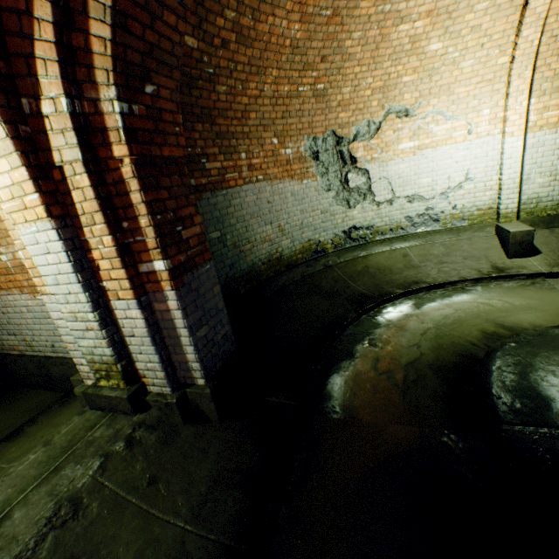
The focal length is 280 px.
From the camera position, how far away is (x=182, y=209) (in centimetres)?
257

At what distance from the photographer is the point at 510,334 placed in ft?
11.4

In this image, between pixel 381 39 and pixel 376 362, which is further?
pixel 381 39

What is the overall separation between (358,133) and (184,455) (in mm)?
5765

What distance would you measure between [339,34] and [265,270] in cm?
383

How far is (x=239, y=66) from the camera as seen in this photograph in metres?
3.77

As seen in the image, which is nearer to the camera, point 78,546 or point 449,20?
point 78,546

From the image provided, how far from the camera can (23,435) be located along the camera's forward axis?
10.6ft

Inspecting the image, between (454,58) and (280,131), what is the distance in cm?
322

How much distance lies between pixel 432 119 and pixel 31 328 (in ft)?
24.9

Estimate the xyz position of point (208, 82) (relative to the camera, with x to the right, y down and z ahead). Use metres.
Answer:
(-0.90, -2.49, 3.53)

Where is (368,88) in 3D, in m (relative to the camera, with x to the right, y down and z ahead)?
(1.59, -3.43, 5.02)

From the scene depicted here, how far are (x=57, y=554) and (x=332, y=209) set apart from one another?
566 centimetres

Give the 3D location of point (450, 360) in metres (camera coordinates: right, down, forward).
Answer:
(1.99, 0.94, 3.26)

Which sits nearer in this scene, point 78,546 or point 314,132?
point 78,546

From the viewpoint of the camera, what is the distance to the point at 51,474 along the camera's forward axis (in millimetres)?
2215

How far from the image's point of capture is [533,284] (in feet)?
14.8

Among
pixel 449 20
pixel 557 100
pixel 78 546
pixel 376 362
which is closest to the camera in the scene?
pixel 78 546

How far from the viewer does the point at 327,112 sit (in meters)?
5.07

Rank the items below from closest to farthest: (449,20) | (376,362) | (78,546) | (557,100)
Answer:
(78,546), (376,362), (449,20), (557,100)

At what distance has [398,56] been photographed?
4734mm

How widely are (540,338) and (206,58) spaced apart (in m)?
5.03

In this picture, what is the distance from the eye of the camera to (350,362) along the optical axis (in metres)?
3.55
